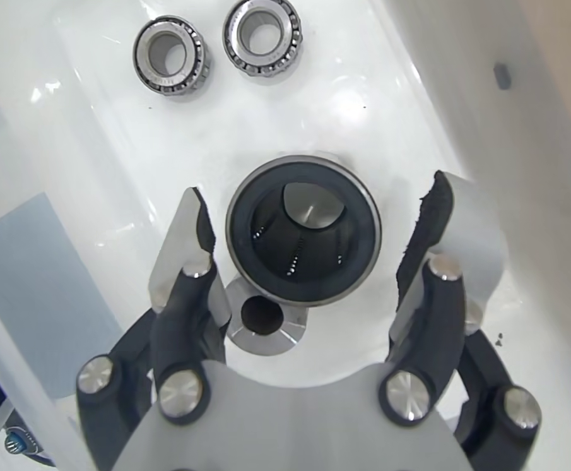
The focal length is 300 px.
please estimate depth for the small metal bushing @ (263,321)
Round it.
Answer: Approx. 5 in.
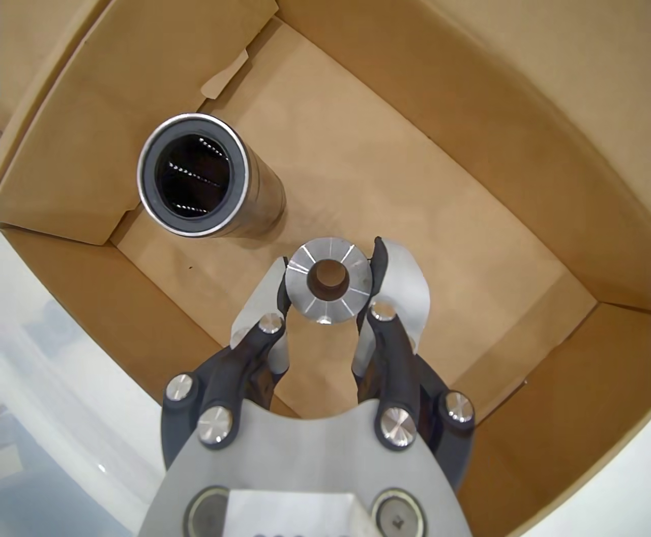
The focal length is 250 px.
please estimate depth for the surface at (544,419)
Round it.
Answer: Approx. 5 in.
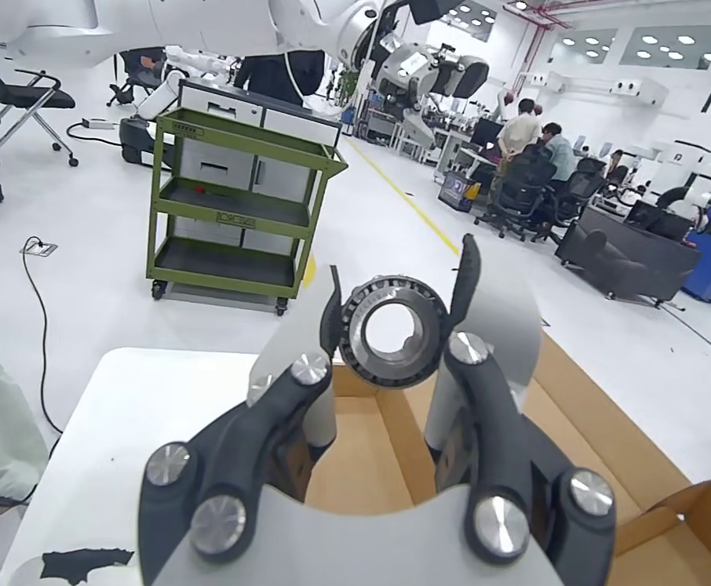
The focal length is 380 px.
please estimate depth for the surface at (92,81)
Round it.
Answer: Approx. 169 in.
